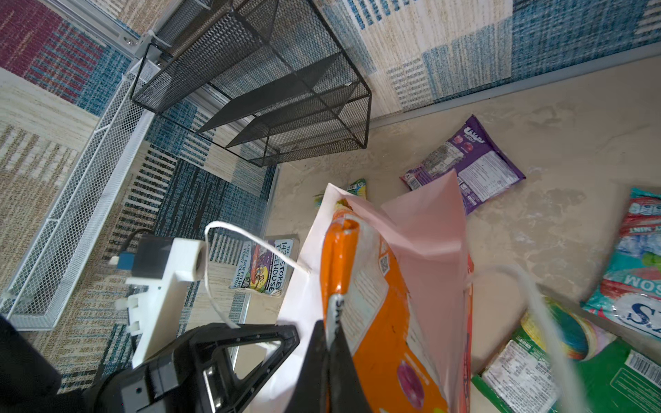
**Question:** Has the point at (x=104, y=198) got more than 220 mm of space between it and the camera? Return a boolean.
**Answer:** true

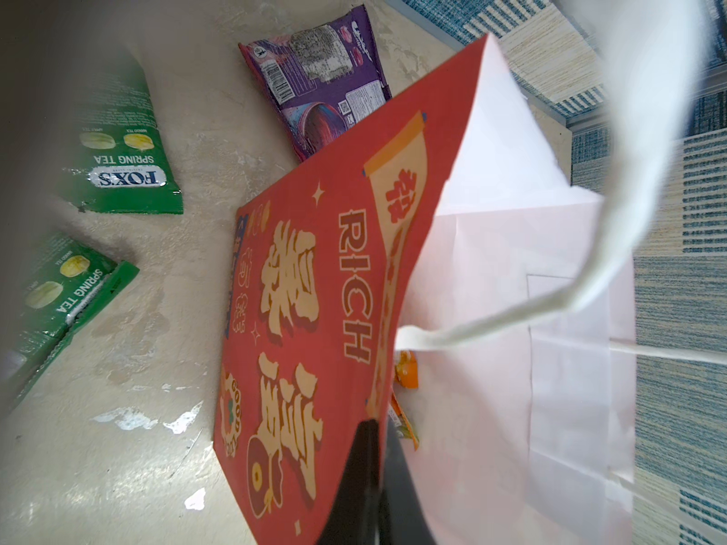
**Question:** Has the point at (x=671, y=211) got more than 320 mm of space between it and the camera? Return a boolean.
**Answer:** true

